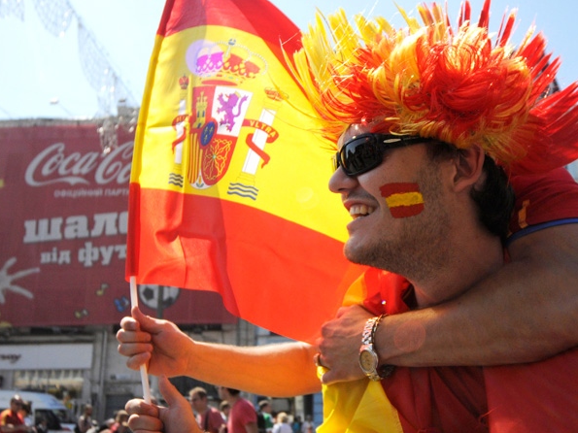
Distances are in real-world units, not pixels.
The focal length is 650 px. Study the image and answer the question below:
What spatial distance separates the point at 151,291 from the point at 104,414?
504 centimetres

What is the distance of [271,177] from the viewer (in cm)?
246

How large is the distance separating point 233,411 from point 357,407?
4.89 metres

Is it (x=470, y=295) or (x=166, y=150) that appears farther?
(x=166, y=150)

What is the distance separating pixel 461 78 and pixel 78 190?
90.7 feet

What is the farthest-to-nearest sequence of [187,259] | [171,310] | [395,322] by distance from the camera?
[171,310] > [187,259] > [395,322]

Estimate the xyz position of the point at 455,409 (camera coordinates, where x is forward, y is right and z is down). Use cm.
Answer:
(141, 36, 42)

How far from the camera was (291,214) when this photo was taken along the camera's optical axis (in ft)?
7.95

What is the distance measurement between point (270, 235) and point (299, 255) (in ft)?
0.45

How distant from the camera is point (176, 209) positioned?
95.0 inches

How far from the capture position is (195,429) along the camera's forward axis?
5.53 feet

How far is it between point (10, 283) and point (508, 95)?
28122mm

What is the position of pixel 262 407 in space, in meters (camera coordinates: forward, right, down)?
(11.29, -0.46, 3.32)

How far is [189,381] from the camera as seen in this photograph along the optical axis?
814 inches

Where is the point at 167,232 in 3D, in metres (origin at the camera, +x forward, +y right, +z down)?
(2.40, -0.45, 0.06)

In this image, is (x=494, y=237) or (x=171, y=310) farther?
(x=171, y=310)

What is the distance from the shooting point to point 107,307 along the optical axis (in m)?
26.1

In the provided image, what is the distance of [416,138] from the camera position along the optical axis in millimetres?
1504

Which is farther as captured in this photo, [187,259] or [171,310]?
[171,310]

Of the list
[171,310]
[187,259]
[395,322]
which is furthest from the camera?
[171,310]

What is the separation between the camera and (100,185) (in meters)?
27.4

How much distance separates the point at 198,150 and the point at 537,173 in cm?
130

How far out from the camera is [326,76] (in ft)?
5.56
